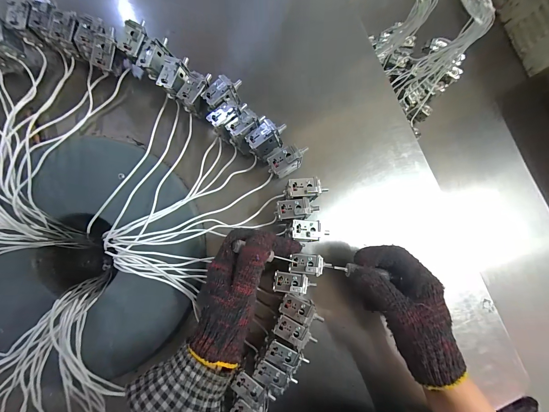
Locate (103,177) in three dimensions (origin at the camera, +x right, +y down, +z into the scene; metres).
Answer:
(-0.225, -0.038, 0.321)

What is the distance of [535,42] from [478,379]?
0.89 metres

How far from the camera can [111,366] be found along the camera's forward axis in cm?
30.1

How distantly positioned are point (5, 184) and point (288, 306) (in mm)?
358

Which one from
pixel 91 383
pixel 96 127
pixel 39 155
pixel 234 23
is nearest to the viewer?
pixel 91 383

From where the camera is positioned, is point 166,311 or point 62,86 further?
point 62,86

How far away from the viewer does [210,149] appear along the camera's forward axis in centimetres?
33.7

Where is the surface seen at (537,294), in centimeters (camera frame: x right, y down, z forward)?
(90.6, 30.6, 84.1)

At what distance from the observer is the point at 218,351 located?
0.24 meters

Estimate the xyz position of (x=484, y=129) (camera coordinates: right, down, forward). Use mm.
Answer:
(593, -215, 690)

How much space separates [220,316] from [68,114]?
353 millimetres

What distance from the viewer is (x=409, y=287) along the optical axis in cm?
25.7

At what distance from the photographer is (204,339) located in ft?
0.80

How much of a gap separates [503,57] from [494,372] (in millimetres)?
892

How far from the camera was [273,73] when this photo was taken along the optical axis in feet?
2.34

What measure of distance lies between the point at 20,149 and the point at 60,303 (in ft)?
0.65

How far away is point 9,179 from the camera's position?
289 millimetres

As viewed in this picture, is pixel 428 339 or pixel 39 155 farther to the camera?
pixel 39 155

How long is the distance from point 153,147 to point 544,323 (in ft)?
4.25

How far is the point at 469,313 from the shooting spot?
344 millimetres

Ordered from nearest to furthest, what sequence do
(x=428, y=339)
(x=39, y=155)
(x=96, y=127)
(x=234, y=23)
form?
(x=428, y=339), (x=39, y=155), (x=96, y=127), (x=234, y=23)

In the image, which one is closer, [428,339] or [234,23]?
[428,339]

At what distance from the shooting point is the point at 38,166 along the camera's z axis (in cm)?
30.7
